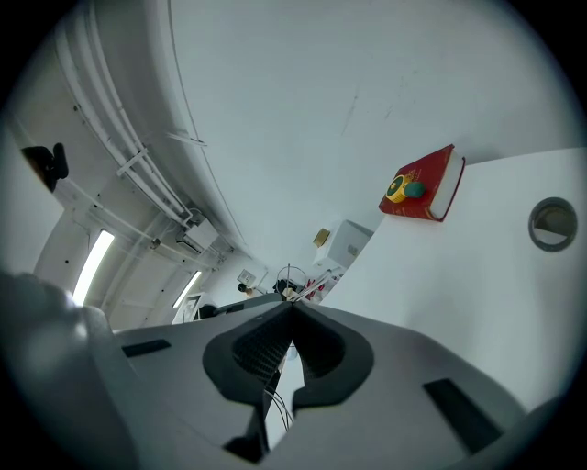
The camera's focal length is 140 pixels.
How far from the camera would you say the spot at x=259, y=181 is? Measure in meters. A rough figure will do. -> about 1.06 meters
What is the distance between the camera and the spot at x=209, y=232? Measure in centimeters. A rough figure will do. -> about 272 centimeters
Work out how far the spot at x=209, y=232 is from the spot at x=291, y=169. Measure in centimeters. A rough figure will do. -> about 264 centimeters
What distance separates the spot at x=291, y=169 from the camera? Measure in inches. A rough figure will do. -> about 32 inches
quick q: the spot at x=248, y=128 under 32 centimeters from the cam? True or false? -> false
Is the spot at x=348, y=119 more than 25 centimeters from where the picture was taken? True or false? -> true
